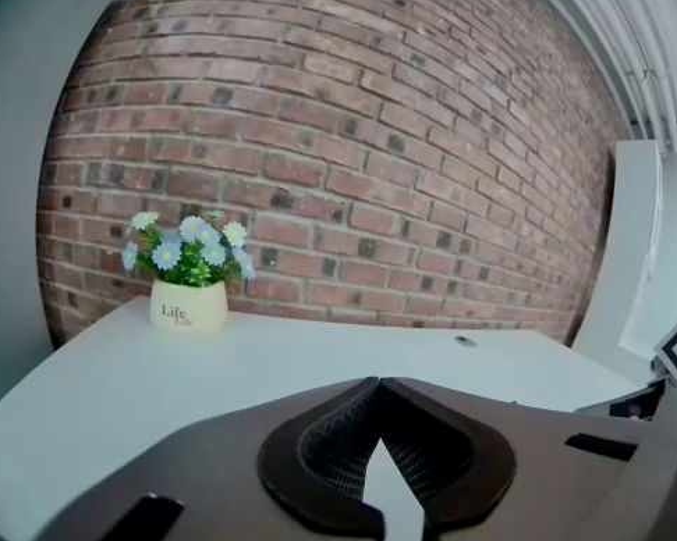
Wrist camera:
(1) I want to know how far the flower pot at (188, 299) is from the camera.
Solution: I'd say 27.5 centimetres.
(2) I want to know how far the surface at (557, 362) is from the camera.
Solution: I'd say 36.0 centimetres.
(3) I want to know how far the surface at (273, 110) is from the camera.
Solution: I'd say 34.5 centimetres.
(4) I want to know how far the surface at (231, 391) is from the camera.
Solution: I'd say 21.5 centimetres.
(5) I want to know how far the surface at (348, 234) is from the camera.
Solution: I'd say 42.6 centimetres.
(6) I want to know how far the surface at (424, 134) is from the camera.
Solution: I'd say 39.7 centimetres.
